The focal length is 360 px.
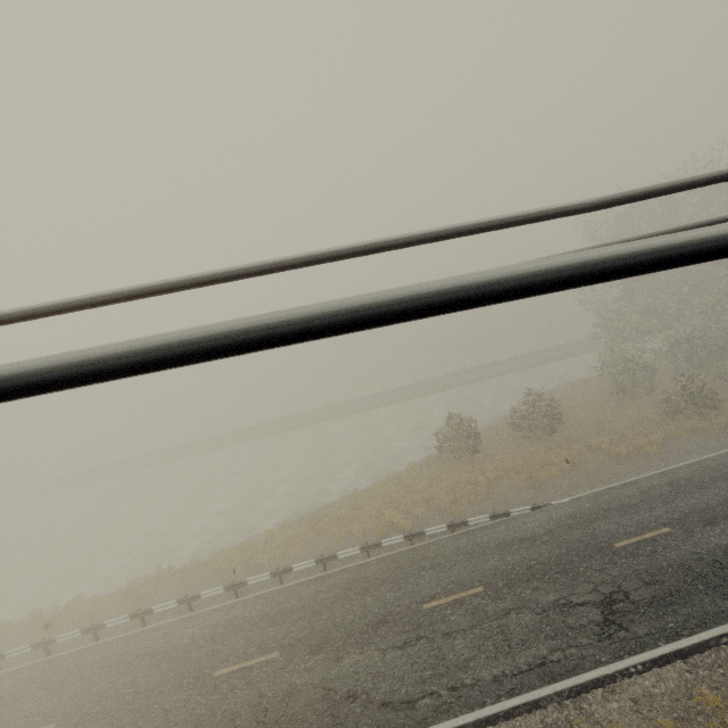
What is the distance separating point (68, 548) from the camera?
2742 cm

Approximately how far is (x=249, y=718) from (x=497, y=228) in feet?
47.5

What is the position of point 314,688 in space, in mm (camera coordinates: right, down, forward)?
(-1483, 9730, 10906)

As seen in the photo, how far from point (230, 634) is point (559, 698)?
11202 mm

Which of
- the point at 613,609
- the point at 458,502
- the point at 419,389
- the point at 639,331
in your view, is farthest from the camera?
the point at 419,389

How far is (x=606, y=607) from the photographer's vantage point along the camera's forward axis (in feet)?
36.6

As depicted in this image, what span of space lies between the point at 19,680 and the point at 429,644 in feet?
53.2

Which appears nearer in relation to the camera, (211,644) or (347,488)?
(211,644)

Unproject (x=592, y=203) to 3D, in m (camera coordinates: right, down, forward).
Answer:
(1.28, -0.91, 2.05)

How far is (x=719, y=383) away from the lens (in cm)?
2466

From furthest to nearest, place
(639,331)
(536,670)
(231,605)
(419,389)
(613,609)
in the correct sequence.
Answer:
(419,389) > (639,331) > (231,605) > (613,609) > (536,670)

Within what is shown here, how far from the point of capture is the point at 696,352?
2442 cm

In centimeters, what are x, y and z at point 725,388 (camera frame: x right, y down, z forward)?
(2431, 165, 2450)

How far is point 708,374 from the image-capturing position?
25266 millimetres

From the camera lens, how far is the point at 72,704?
12.5 m

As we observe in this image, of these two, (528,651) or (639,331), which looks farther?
(639,331)

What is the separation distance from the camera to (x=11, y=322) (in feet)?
6.35

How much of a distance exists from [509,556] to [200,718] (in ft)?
37.6

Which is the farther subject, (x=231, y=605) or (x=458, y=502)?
(x=458, y=502)
